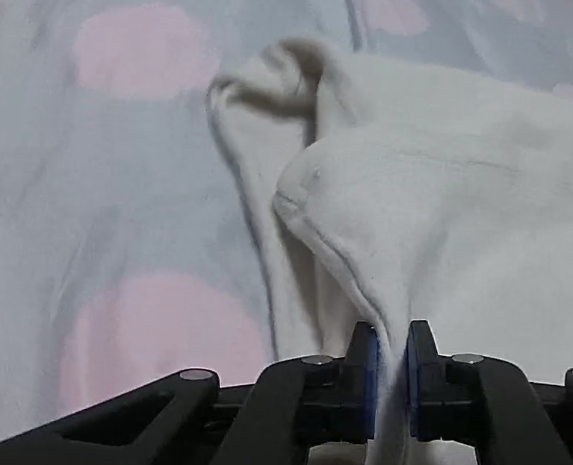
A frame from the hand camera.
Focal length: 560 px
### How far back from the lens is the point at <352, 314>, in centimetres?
Roughly 18.4cm.

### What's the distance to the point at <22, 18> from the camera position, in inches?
Roughly 9.3in.

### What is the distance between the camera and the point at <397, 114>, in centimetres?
Roughly 23.6cm.

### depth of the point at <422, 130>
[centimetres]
Roughly 23.4cm.

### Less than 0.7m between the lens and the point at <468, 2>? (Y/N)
Y.

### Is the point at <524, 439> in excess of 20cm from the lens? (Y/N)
N.

